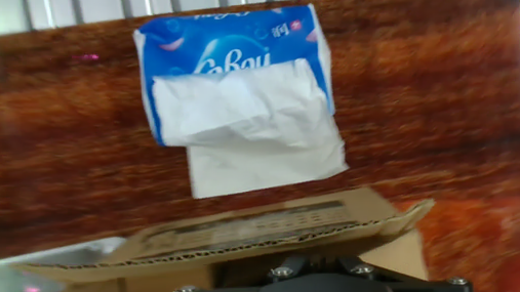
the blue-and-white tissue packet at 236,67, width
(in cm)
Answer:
14 centimeters
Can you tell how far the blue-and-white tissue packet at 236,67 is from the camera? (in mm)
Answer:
357 millimeters
